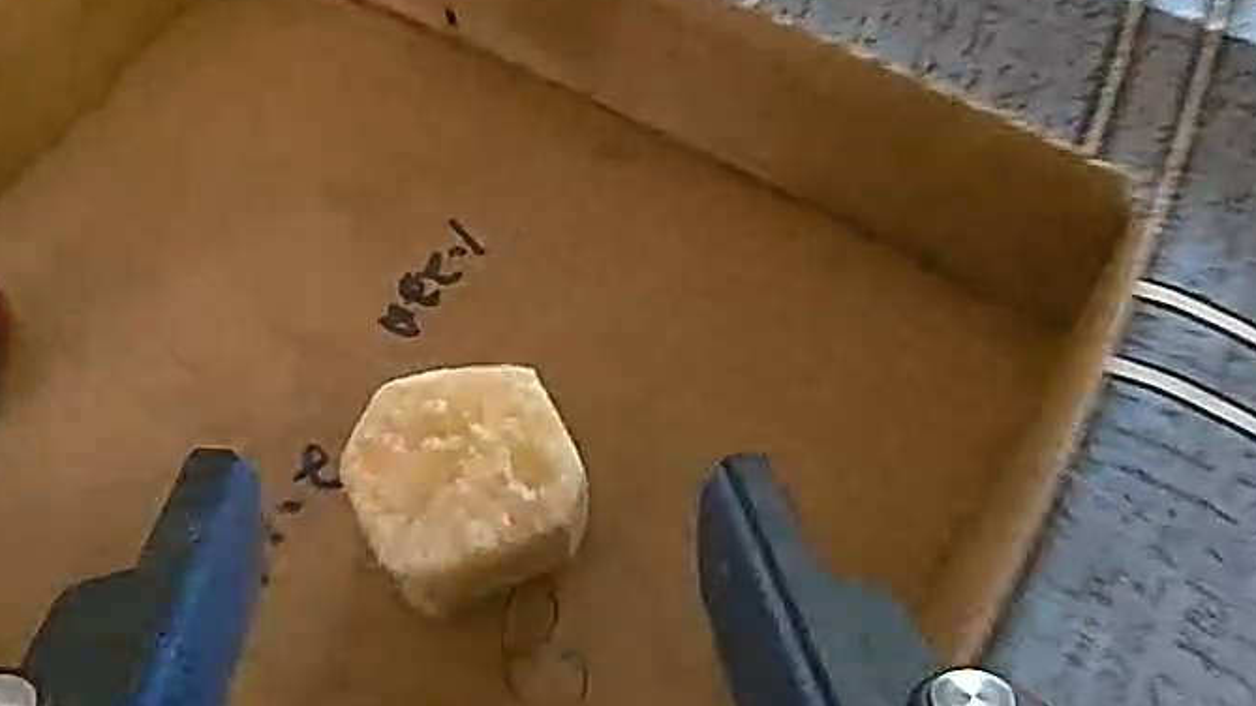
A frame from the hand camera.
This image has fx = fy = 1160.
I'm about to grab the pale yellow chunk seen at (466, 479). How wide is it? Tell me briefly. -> Best guess: 3.0cm.
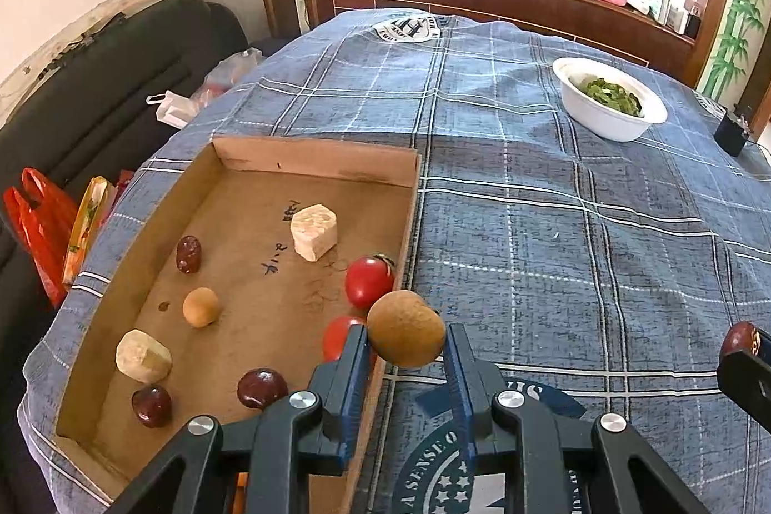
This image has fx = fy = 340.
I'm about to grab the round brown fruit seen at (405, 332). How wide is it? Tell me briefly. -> Best guess: 2.8cm.
